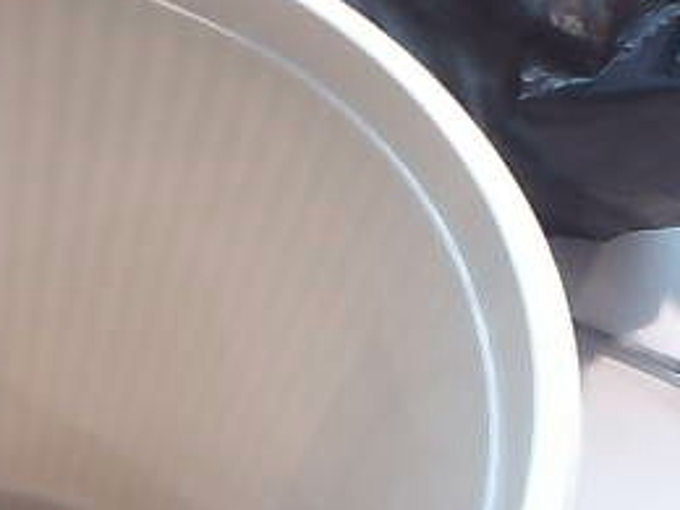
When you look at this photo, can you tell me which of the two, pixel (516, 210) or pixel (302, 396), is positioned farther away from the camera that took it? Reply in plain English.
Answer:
Out of pixel (516, 210) and pixel (302, 396), the one further from the camera is pixel (302, 396).
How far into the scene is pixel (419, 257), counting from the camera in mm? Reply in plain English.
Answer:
Seen from the camera, pixel (419, 257) lies at a depth of 290 mm.
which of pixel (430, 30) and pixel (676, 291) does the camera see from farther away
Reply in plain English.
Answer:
Of pixel (430, 30) and pixel (676, 291), the one farther from the camera is pixel (676, 291).
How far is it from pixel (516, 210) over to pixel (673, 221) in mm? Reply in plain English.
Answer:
As the crow flies, pixel (516, 210) to pixel (673, 221) is 245 mm.
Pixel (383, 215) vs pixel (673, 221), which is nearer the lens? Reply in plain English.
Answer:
Between pixel (383, 215) and pixel (673, 221), the lens is nearest to pixel (383, 215).
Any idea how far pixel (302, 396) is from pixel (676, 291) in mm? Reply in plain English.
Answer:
Pixel (676, 291) lies at a distance from pixel (302, 396) of about 337 mm.
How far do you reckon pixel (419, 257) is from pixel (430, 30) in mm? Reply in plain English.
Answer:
As the crow flies, pixel (419, 257) to pixel (430, 30) is 194 mm.
